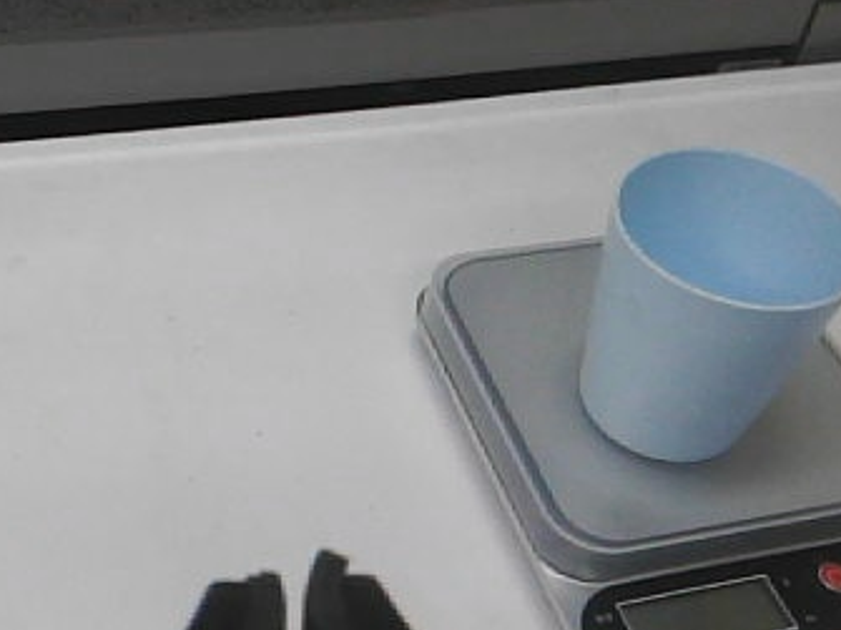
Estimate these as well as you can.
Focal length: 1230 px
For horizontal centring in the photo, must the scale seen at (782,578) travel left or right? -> left
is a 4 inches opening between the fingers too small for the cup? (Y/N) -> N
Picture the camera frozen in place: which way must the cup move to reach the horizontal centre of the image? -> left
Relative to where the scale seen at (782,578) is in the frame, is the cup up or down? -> up
